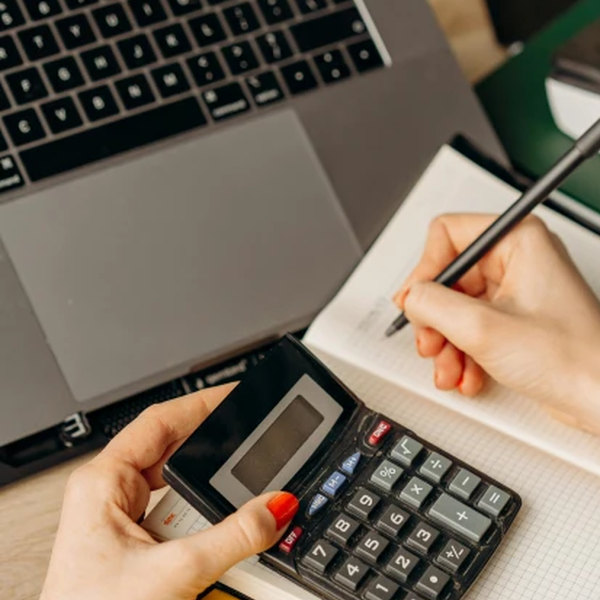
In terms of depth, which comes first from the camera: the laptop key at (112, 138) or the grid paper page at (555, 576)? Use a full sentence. Looking at the laptop key at (112, 138) and the grid paper page at (555, 576), what sits nearer the lens is the grid paper page.
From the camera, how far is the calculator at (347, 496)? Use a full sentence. The camera sees the calculator at (347, 496) at a depth of 59.8 cm.
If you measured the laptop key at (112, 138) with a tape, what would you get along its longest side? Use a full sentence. At full length, the laptop key at (112, 138) measures close to 8.5 cm.
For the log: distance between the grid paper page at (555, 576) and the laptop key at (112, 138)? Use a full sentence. Going straight from the grid paper page at (555, 576) to the laptop key at (112, 138) covers 28.6 cm.
